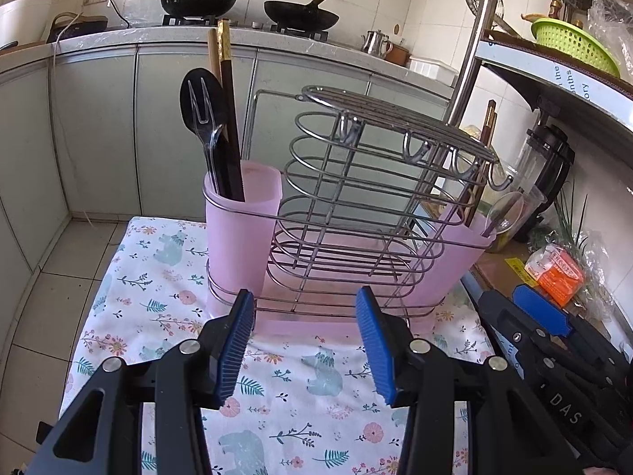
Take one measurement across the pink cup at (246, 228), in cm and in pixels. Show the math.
Physical span ≈ 5.3 cm
Opposite edges: (206, 230), (274, 227)
Span in pixels = sqrt((274 - 206)^2 + (230 - 227)^2) = 68 px
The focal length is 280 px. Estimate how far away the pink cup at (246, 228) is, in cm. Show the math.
Distance = focal length * physical span / span in pixels = 280 * 5.3 / 68 = 21.8 cm
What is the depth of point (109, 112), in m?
0.699
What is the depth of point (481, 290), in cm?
39.0
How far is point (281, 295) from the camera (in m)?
0.278
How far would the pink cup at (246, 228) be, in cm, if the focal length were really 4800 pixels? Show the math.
Distance = focal length * physical span / span in pixels = 4800 * 5.3 / 68 = 374.1 cm
